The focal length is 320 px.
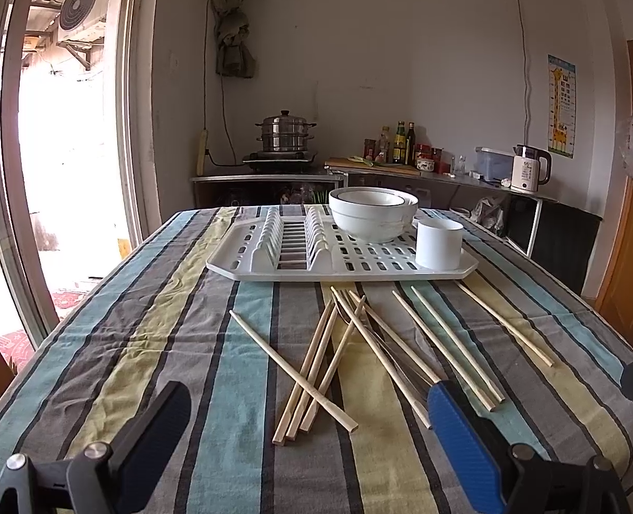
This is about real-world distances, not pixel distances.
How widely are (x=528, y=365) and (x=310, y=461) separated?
0.234 m

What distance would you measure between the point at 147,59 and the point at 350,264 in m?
1.245

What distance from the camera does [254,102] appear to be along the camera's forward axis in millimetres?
1751

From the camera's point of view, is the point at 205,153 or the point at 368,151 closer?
the point at 205,153

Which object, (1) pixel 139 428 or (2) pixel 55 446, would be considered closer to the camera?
(1) pixel 139 428

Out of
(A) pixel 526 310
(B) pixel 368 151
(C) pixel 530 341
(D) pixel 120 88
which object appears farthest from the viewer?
(B) pixel 368 151

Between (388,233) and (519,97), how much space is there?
70.97 inches

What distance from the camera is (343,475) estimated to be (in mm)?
161

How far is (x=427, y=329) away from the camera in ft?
1.011

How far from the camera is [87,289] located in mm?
1694

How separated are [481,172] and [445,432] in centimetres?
185.0

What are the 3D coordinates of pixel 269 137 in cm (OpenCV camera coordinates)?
(-23.3, -60.9, 153.3)

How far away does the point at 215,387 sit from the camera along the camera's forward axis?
0.232 metres

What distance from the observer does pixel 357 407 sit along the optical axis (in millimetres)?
217

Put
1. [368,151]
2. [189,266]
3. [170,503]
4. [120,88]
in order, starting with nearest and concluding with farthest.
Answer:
[170,503], [189,266], [120,88], [368,151]

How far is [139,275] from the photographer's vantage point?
0.423 metres

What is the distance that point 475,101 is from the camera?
158.0 centimetres

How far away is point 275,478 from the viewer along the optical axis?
0.514 feet

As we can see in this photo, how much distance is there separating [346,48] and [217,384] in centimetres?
192.9

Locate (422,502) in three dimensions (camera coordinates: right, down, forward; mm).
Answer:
(65, 141, 139)

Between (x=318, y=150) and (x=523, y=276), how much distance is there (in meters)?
1.547

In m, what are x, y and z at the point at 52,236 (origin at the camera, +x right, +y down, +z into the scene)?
(-2.352, -0.271, 2.140)

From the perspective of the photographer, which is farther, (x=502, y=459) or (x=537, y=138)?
(x=537, y=138)
